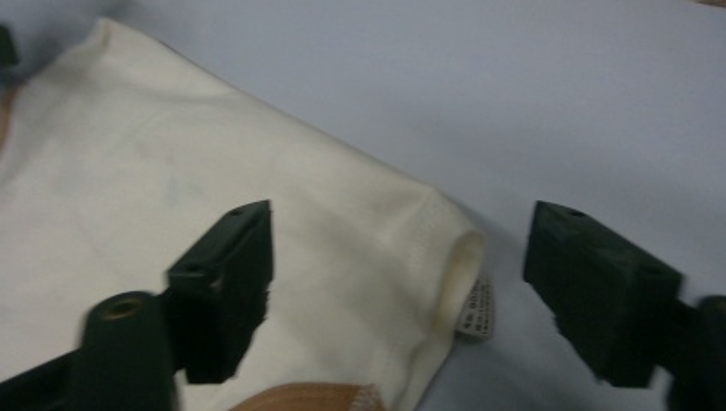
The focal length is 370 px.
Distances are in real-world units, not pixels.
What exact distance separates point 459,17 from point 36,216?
23.2 cm

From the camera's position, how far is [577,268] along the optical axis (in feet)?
0.245

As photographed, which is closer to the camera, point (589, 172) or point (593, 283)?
point (593, 283)

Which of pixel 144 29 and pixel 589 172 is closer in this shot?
pixel 589 172

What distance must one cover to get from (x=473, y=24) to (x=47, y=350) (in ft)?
0.750

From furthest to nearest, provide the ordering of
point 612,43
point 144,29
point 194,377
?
point 144,29 → point 612,43 → point 194,377

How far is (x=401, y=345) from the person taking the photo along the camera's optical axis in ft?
0.388

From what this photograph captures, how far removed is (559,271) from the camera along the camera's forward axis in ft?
0.266

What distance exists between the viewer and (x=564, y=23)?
0.164 m

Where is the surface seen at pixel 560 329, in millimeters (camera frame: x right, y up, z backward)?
(43, -27, -80)

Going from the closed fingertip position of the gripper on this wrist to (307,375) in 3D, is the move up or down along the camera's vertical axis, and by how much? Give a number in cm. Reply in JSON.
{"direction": "down", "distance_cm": 4.9}

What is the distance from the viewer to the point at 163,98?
207 millimetres

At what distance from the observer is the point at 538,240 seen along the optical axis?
8.9 centimetres

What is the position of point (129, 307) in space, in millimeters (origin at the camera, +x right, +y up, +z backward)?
(-40, -17, -63)

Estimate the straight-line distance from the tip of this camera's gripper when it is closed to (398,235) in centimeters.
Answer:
2.4

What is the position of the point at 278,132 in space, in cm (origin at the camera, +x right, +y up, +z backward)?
(-3.9, 3.4, -17.3)

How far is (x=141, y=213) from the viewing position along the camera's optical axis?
0.171m

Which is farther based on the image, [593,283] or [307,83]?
[307,83]

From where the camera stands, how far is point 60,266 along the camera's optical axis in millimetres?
167

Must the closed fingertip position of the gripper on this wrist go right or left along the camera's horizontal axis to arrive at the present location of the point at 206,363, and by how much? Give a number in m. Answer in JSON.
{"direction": "left", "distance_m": 0.037}

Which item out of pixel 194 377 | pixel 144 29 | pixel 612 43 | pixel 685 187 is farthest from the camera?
pixel 144 29

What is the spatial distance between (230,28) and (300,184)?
13.0cm

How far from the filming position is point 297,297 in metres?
0.134

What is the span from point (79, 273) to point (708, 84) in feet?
0.863

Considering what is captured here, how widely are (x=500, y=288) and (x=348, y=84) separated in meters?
0.114

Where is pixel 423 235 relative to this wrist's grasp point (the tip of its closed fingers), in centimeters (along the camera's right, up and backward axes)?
(1.3, -0.4, -2.0)

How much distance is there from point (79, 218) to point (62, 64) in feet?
0.467
